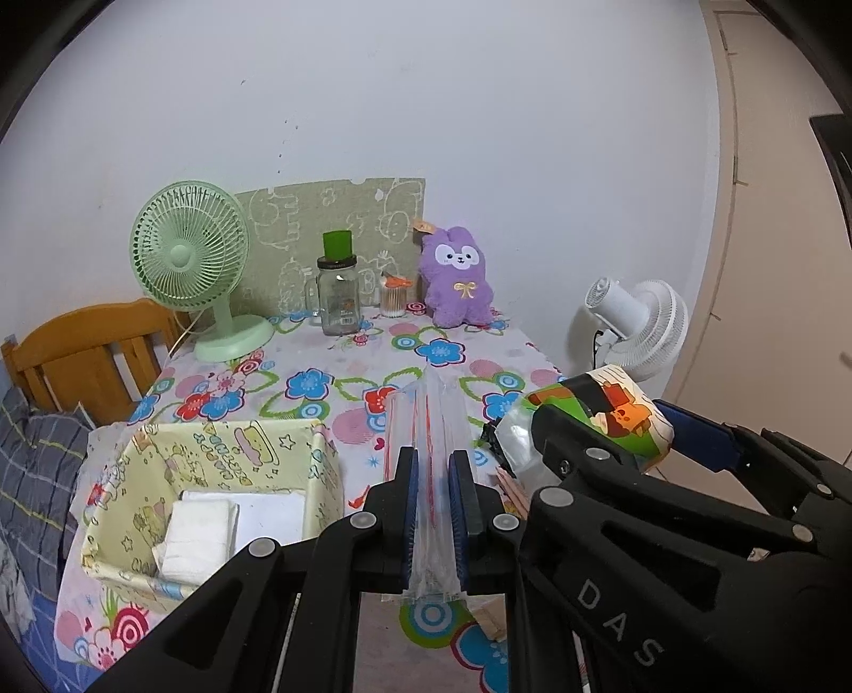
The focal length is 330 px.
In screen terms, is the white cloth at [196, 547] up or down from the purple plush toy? down
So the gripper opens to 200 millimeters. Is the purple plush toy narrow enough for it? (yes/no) yes
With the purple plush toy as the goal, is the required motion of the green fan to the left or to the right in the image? right
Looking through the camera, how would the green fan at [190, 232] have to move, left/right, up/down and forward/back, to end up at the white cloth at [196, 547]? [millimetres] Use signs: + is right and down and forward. [+146, +348, -151]
